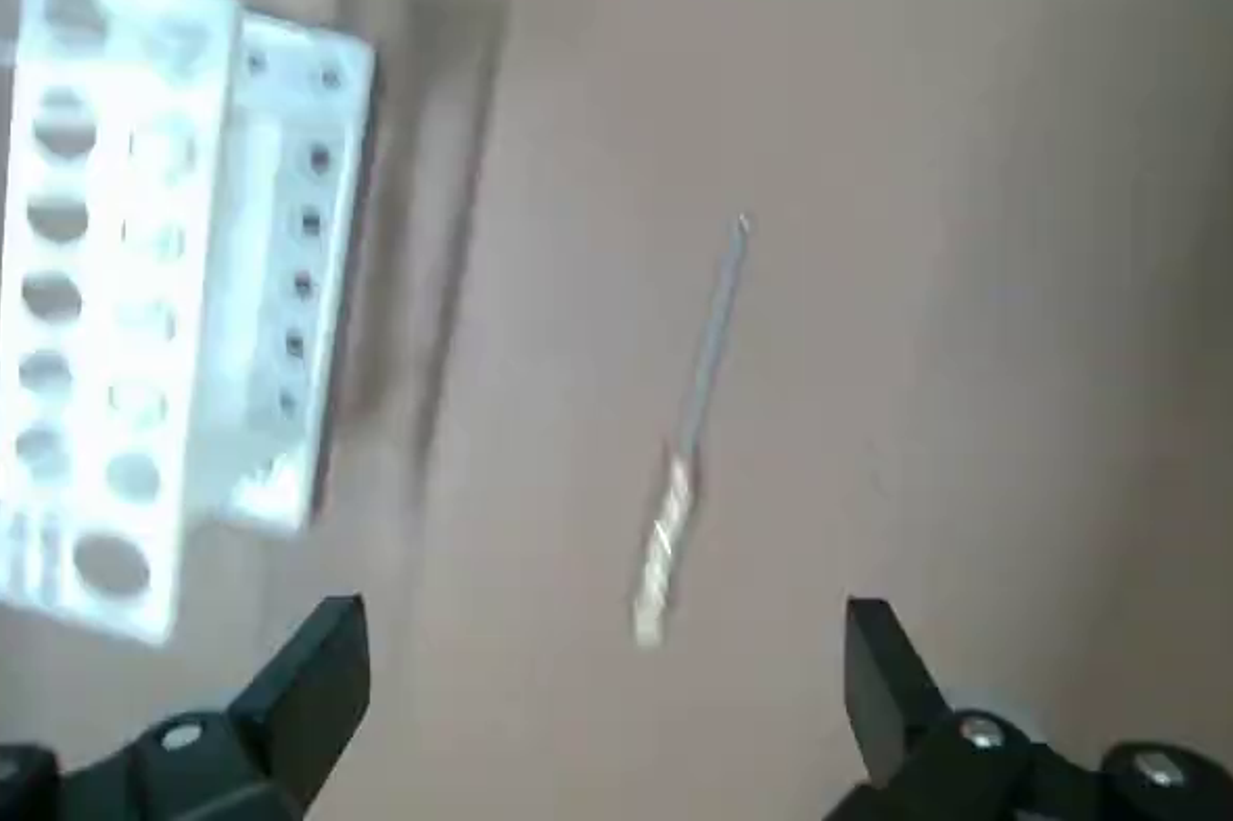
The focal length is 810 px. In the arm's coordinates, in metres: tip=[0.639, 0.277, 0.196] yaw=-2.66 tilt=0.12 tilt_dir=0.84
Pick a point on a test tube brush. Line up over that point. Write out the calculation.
Test tube brush: pixel (690, 433)
Going straight down, the gripper lands at: (689, 380)
Offset right in the picture ≈ 0.000 m
Offset up in the picture ≈ -0.024 m
Picture right, in the arm's axes = (cos(yaw), sin(yaw)) = (cos(-2.66), sin(-2.66)) = (-0.886, -0.463)
Picture up, in the arm's axes = (-sin(yaw), cos(yaw)) = (0.463, -0.886)
Move = offset right × picture right + offset up × picture up = 0.000 × (-0.886, -0.463) + (-0.024) × (0.463, -0.886) = (-0.011, 0.021) m
New position = tip + move = (0.639, 0.277) + (-0.011, 0.021) = (0.628, 0.298) m
Distance to move = √((-0.011)² + 0.021²) = 0.024 m
Lined up to begin with (within 0.02 m)? 0.024 ≥ 0.02, so no
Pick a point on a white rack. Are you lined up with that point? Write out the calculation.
White rack: pixel (153, 268)
Going straight down, the gripper lands at: (689, 380)
Offset right in the picture ≈ -0.169 m
Offset up in the picture ≈ 0.055 m
Picture right, in the arm's axes = (cos(yaw), sin(yaw)) = (cos(-2.66), sin(-2.66)) = (-0.886, -0.463)
Picture up, in the arm's axes = (-sin(yaw), cos(yaw)) = (0.463, -0.886)
Move = offset right × picture right + offset up × picture up = -0.169 × (-0.886, -0.463) + 0.055 × (0.463, -0.886) = (0.175, 0.030) m
New position = tip + move = (0.639, 0.277) + (0.175, 0.030) = (0.814, 0.307) m
Distance to move = √(0.175² + 0.030²) = 0.178 m
Lined up (within 0.02 m)? 0.178 ≥ 0.02, so no
